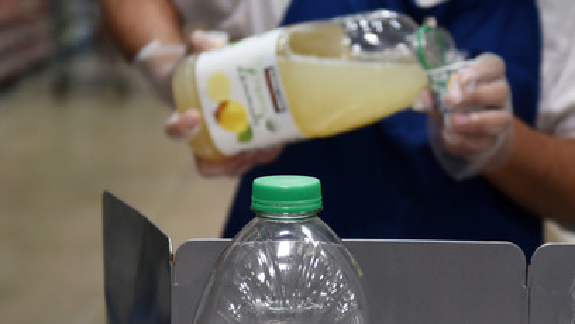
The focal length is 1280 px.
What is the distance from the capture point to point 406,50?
62.4 inches

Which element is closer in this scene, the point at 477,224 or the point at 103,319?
the point at 103,319

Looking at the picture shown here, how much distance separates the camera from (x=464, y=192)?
1774 mm

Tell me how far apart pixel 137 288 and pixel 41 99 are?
7.86 m

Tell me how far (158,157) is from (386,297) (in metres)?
5.74

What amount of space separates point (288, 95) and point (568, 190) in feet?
1.40

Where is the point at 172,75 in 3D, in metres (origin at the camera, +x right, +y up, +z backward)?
(-0.16, 0.12, -1.75)

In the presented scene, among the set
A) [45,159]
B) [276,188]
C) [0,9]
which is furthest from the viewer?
[0,9]

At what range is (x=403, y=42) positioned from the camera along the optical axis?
165 centimetres

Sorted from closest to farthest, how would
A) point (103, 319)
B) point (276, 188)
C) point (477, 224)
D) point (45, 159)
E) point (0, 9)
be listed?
1. point (276, 188)
2. point (103, 319)
3. point (477, 224)
4. point (45, 159)
5. point (0, 9)

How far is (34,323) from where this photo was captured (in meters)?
4.17

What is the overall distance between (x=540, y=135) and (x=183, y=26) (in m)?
0.64

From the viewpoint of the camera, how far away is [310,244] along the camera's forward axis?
3.42ft

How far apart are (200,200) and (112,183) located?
76 centimetres

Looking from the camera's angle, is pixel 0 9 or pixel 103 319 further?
pixel 0 9

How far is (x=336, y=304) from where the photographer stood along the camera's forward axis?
3.49 ft

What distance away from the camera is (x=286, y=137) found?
58.2 inches

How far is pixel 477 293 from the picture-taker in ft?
3.54

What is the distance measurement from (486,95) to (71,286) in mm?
3366

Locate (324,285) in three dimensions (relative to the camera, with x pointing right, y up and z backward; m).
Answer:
(0.03, -0.10, -1.06)

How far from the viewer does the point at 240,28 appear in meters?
1.98

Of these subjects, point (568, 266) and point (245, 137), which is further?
point (245, 137)

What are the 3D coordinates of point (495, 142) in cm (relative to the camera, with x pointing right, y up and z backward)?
(24, 2, -149)
